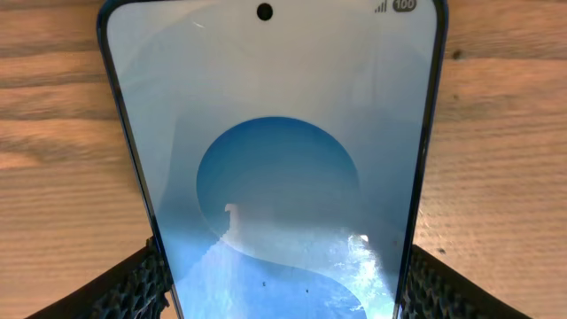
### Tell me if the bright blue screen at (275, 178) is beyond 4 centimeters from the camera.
Yes.

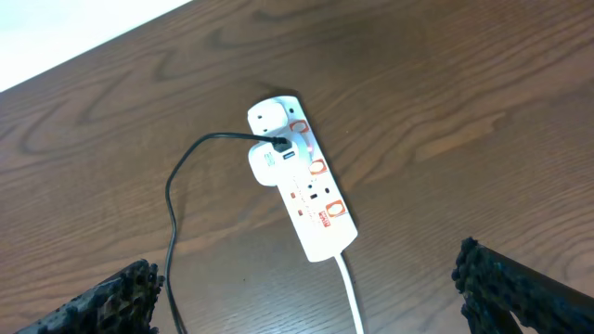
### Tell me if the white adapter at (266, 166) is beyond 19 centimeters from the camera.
Yes.

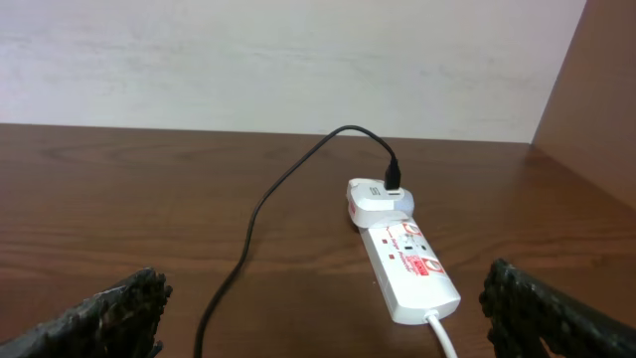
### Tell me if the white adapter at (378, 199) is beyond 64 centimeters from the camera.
No.

